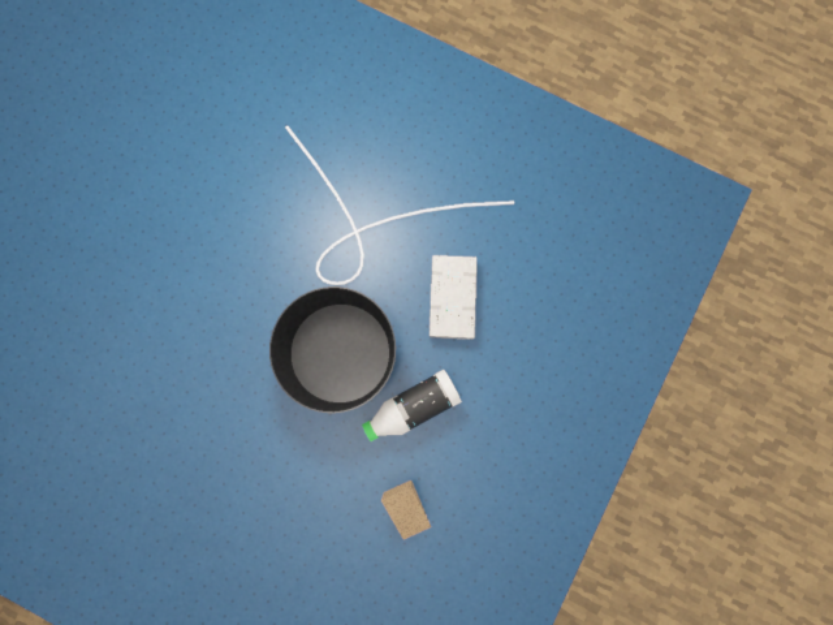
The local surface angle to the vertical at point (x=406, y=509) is 45°.
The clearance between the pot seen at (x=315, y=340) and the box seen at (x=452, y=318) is 6 centimeters.
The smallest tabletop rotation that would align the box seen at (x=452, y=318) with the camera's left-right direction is 88°.
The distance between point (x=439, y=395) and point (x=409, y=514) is 19 centimeters.
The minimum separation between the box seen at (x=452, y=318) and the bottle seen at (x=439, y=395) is 5 centimeters.
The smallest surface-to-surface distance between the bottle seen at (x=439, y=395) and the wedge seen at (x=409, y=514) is 7 centimeters.
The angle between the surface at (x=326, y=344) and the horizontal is 0°.
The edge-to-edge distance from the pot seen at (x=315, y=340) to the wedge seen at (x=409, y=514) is 14 centimeters.
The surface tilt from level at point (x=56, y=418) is 0°.
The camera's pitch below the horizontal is 83°.
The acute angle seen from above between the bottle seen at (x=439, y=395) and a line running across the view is 29°.
